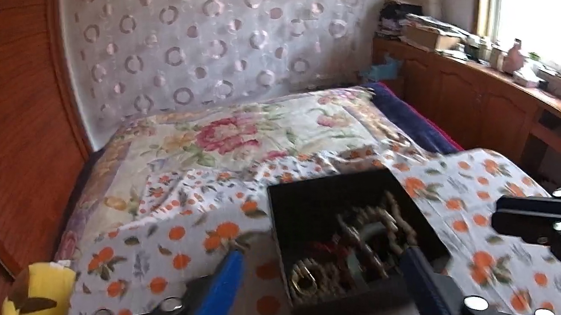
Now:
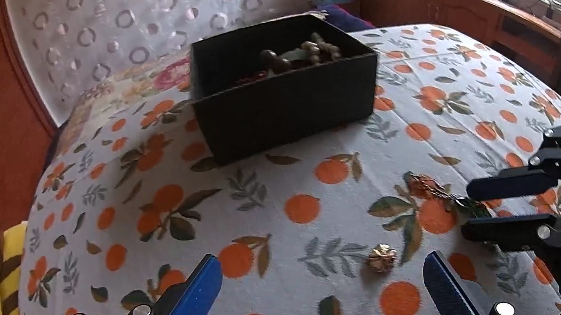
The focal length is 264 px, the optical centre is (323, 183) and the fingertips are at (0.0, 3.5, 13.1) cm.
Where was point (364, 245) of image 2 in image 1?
out of view
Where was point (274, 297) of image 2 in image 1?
out of view
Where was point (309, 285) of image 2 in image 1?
out of view
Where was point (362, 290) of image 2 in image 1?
out of view
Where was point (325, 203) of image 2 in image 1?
out of view
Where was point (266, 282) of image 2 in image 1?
out of view
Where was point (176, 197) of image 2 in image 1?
out of view
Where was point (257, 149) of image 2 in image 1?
out of view
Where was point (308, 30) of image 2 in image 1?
[381, 185]
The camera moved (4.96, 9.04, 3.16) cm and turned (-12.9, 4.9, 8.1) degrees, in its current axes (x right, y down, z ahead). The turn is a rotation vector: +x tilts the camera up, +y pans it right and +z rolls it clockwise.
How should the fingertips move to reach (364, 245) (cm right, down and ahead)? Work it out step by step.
Match in image 1: out of view, so can't triangulate
Estimated depth ≈ 13.9 cm
Right of the camera = (x - centre x) × depth / focal length = (364 - 323) × 13.9 / 264 = 2.2 cm
Down from the camera = (y - centre y) × depth / focal length = (245 - 183) × 13.9 / 264 = 3.3 cm
Offset = (right, down, depth) - fingertips = (2.2, 3.3, 13.9) - (0.0, 3.5, 13.1) = (2.2, -0.2, 0.8) cm
Between the fingers? maybe
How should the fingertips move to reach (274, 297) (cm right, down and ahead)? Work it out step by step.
Match in image 1: out of view, so can't triangulate
Estimated depth ≈ 12.2 cm
Right of the camera ≈ -2.4 cm
Down from the camera ≈ 5.7 cm
Offset = (right, down, depth) - fingertips = (-2.4, 5.7, 12.2) - (0.0, 3.5, 13.1) = (-2.4, 2.2, -0.9) cm
Between the fingers? no
